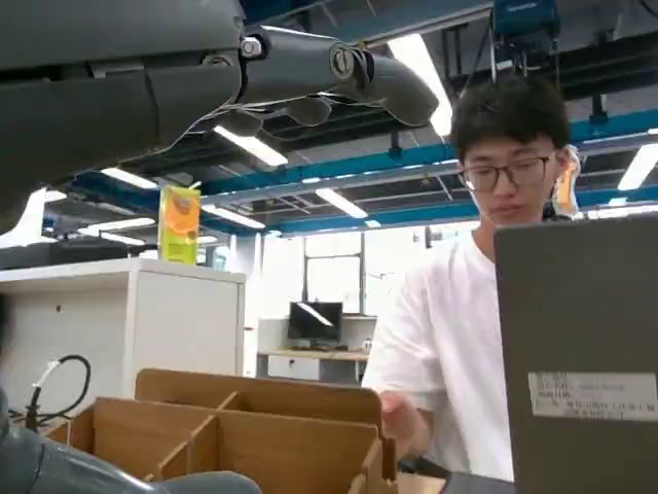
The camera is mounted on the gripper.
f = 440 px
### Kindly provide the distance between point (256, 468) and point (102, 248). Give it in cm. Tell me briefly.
Best guess: 47.4 cm.

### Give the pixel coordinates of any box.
(228, 432)

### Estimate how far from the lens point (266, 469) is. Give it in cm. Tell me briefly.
About 25.4 cm from the camera.

